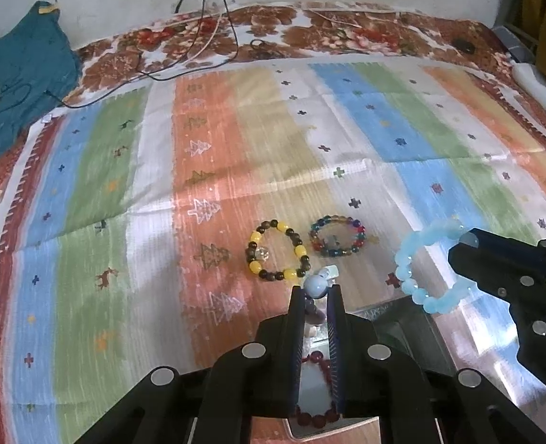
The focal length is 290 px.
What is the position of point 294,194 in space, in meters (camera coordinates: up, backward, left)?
(0.036, -0.387, -0.028)

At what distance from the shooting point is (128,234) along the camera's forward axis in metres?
0.346

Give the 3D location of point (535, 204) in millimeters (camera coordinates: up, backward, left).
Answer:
(34, -372, -469)

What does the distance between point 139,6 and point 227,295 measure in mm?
976

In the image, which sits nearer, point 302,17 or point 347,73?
point 347,73

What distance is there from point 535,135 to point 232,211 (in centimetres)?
78.7

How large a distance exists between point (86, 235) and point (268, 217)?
0.838ft

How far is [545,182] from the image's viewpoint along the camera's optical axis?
0.410 meters

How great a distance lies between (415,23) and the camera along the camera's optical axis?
80.9cm

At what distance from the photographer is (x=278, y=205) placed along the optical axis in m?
0.378

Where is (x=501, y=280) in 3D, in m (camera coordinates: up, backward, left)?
(-0.027, -0.103, -0.104)

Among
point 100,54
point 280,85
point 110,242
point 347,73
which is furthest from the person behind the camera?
point 100,54

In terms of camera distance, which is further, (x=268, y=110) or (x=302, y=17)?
(x=302, y=17)

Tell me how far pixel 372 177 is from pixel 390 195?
3.8 cm

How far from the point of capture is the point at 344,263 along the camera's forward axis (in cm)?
32.6

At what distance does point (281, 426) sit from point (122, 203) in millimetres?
342

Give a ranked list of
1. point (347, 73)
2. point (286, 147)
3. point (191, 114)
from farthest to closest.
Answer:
point (347, 73), point (191, 114), point (286, 147)

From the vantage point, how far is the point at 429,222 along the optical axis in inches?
13.95

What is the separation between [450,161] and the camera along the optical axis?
0.427 m

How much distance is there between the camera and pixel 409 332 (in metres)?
0.245

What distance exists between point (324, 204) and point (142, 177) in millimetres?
272

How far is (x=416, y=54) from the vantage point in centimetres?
73.4

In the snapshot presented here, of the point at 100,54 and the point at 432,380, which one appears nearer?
the point at 432,380
